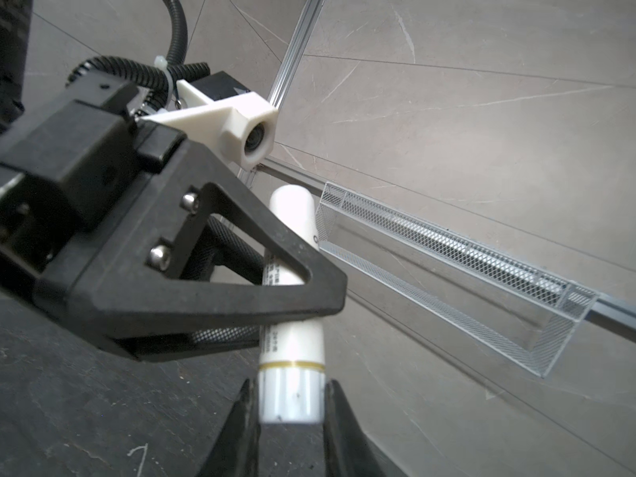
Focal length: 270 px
Q1. Would you say the tube seen at (291, 343) sits under 70 mm away from the camera?
A1. No.

Q2. Need to know if the spot at (4, 155) is further from the camera than the spot at (185, 162).
A2. No.

Q3. Could you check if the spot at (495, 429) is closer to the camera than 300 mm?
A3. No.

Q4. Identify the one closer to the camera: the spot at (252, 102) or the spot at (133, 182).
A4. spot at (133, 182)

Q5. Which lies at a shorter distance from the camera: the spot at (209, 262) or the spot at (179, 300)?
A5. spot at (179, 300)

